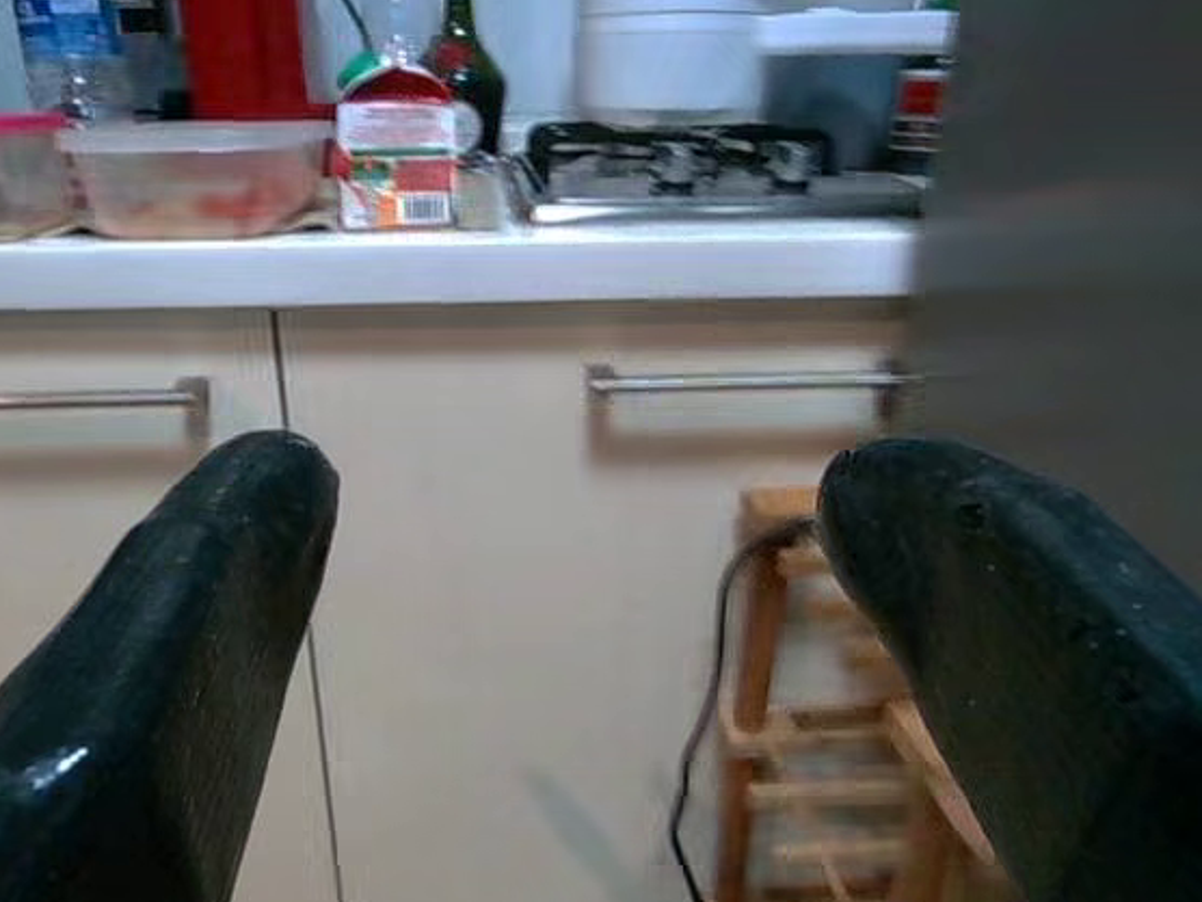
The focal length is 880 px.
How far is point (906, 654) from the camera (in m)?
0.090
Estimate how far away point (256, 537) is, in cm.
7.7
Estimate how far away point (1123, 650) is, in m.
0.061
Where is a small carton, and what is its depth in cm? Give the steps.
Location: (396, 124)
Endpoints: (394, 65), (394, 228)
Apparent size = 228 - 65 = 163 px
True size ≈ 9.1 cm
Depth = focal length * true size / apparent size = 880 * 9.1 / 163 = 49.1 cm
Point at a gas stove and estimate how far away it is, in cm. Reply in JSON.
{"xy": [580, 171], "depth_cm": 63.5}
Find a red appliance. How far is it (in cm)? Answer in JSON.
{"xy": [230, 24], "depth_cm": 73.5}
